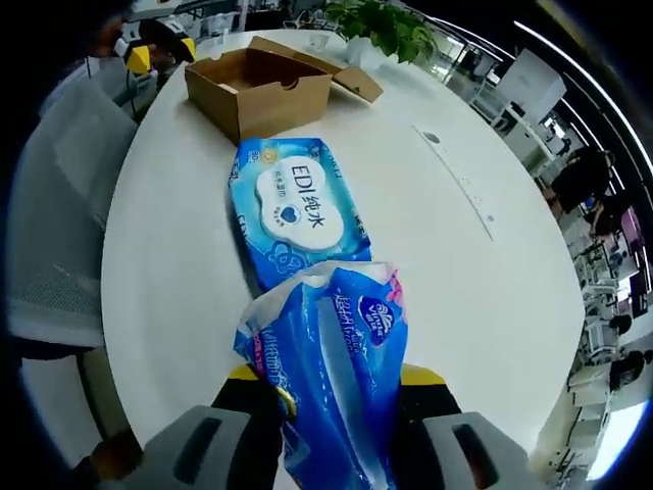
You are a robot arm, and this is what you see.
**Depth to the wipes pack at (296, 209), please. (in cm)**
The wipes pack at (296, 209) lies at roughly 18.6 centimetres from the camera.

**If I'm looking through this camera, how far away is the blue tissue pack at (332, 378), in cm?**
Looking through the camera, the blue tissue pack at (332, 378) is about 6.9 centimetres away.

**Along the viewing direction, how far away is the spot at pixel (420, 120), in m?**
The range from the camera to the spot at pixel (420, 120) is 0.401 metres.

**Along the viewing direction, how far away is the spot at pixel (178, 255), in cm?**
In this image, the depth of the spot at pixel (178, 255) is roughly 17.9 centimetres.

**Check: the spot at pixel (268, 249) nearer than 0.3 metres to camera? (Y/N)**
Y

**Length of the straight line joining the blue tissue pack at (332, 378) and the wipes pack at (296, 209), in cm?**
The wipes pack at (296, 209) lies at a distance from the blue tissue pack at (332, 378) of about 15.1 centimetres.

